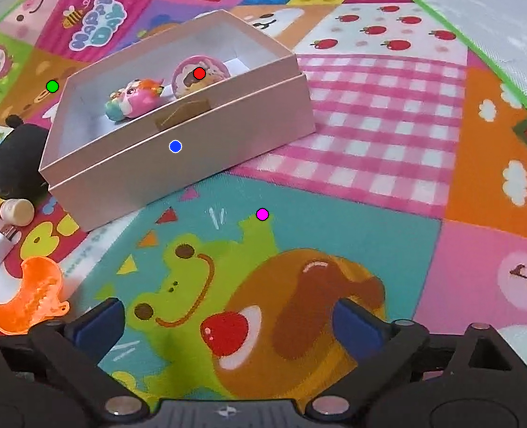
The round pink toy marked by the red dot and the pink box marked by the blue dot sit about 107 mm from each other.
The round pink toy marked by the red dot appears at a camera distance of 299 mm.
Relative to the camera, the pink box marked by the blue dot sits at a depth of 231 mm.
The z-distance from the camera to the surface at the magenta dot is 221 mm.
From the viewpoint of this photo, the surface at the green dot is 552 mm away.
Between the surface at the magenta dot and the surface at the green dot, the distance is 573 mm.
